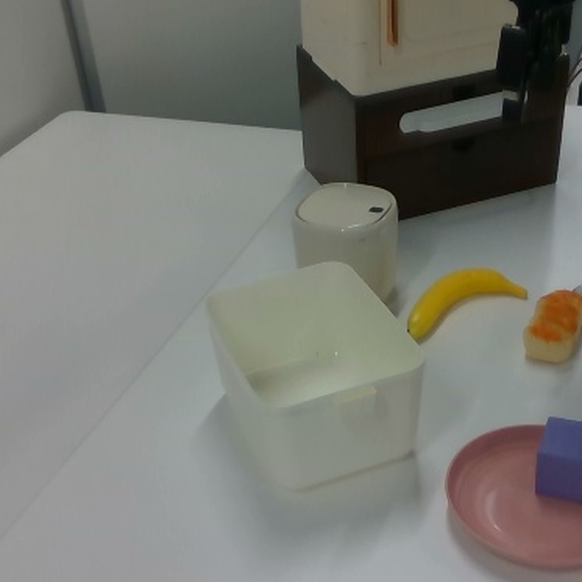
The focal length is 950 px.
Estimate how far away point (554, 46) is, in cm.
102.5
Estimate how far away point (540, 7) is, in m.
0.94
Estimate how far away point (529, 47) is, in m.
0.97
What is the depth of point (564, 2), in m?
0.94
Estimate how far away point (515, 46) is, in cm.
94.0
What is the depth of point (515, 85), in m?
0.96
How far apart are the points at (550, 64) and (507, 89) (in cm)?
10.1
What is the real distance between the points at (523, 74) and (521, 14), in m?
0.06
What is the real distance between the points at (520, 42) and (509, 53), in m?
0.01
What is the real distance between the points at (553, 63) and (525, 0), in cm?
12.1
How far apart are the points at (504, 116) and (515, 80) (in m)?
0.06
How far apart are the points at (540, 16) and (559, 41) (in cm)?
6.9
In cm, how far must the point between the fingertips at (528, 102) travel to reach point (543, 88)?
4.3
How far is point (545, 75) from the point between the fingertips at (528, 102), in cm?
4.5
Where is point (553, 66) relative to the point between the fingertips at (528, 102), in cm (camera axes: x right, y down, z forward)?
2.9, -4.2, 0.8
